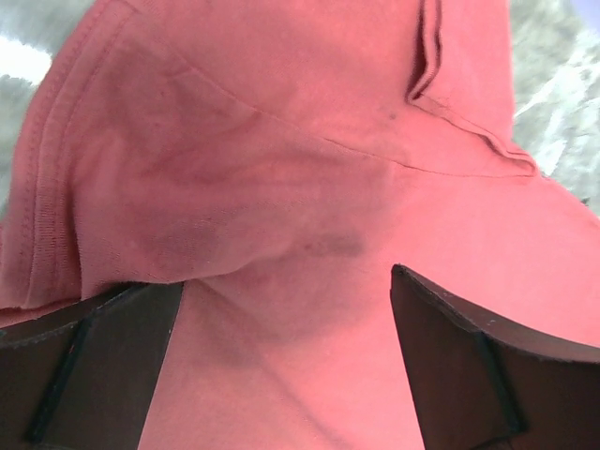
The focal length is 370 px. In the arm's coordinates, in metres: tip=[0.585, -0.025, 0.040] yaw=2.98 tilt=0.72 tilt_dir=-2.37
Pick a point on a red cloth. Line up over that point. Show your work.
Red cloth: at (261, 152)
Where the gripper would land: (271, 259)
Offset right in the image ≈ -0.003 m
Offset up in the image ≈ 0.046 m
Image right, in the arm's axes = (cos(yaw), sin(yaw)) = (cos(2.98), sin(2.98)) = (-0.987, 0.161)
Image up, in the arm's axes = (-sin(yaw), cos(yaw)) = (-0.161, -0.987)
Move = offset right · image right + offset up · image up = -0.003 · (-0.987, 0.161) + 0.046 · (-0.161, -0.987) = (-0.004, -0.046) m
Target = tip + move = (0.585, -0.025) + (-0.004, -0.046) = (0.581, -0.071) m
Length of the move = √((-0.004)² + (-0.046)²) = 0.046 m
Already lined up (within 0.02 m)? 0.046 ≥ 0.02, so no
